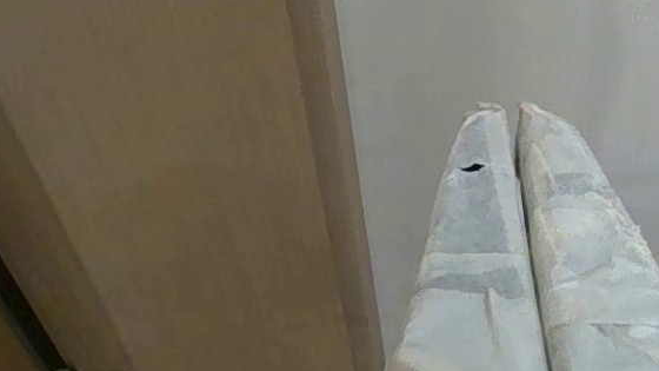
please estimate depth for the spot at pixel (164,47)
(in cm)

44.5 centimetres

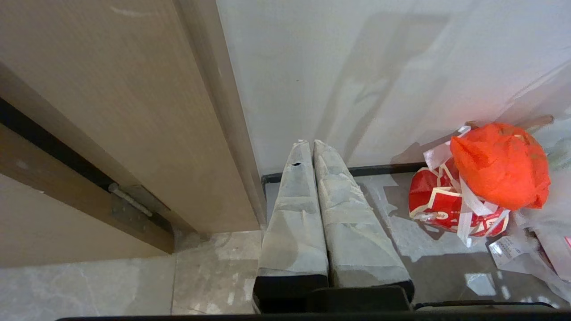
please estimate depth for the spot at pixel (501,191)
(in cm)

59.5 centimetres

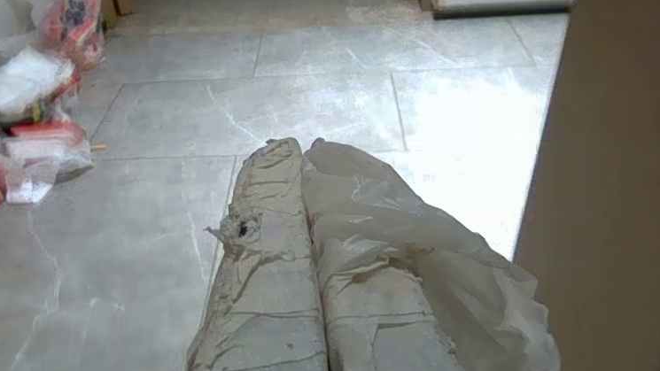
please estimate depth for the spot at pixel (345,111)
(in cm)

153.2 centimetres

